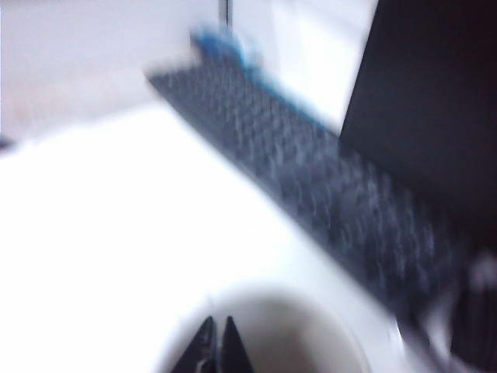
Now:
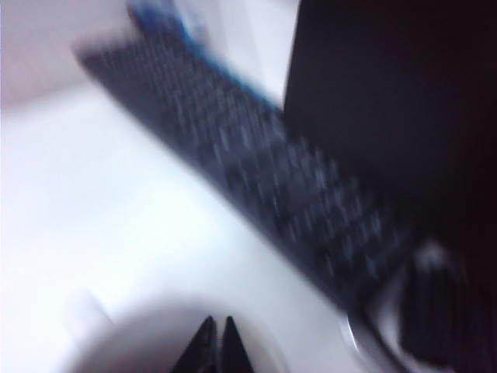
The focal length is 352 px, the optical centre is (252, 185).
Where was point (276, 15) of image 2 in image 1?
[330, 41]
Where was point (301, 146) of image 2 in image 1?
[353, 162]
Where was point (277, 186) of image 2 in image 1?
[329, 198]
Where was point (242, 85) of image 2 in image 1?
[297, 106]
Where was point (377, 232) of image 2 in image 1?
[430, 246]
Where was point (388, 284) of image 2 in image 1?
[440, 298]
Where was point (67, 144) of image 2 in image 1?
[138, 153]
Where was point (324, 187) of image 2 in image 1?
[375, 201]
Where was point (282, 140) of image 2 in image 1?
[334, 156]
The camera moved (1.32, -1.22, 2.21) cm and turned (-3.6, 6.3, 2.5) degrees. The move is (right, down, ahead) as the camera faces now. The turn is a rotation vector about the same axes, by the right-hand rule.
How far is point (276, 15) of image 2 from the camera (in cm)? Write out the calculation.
Same point in image 1: (330, 41)
Lens distortion: small
Corrected for the turn = (330, 41) rotated by (3.6, -6.3, -2.5) degrees = (285, 15)
Disparity in x = 285 - 276 = 9 px, too small to triangulate
Estimated depth ≈ 48.2 cm
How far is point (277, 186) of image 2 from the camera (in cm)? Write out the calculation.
Same point in image 1: (329, 198)
Lens distortion: small
Corrected for the turn = (329, 198) rotated by (3.6, -6.3, -2.5) degrees = (289, 173)
Disparity in y = 173 - 186 = -13 px
Pixels from centre = 173 - 185 = -12 px
Depth = (focal length * move down - pixels from centre * move ahead) / disparity = (352 * (-1.22) - (-12) * 2.21) / (-13) = (-429.44 - (-26.52)) / (-13) = -402.92 / (-13) = 31.0 cm
